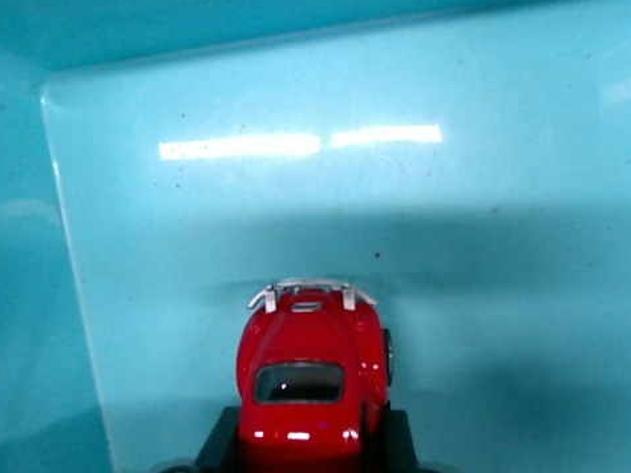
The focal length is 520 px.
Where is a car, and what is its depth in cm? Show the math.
Pixel: (311, 411)
Edges: (238, 425), (381, 425)
Apparent size = 381 − 238 = 143 px
Real size ≈ 3.8 cm
Distance from the camera = focal length × real size / apparent size = 520 × 3.8 / 143 = 13.8 cm
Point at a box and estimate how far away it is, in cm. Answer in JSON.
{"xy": [561, 266], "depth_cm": 16.9}
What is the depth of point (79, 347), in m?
0.17
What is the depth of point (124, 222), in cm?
17.3
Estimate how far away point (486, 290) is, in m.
0.17
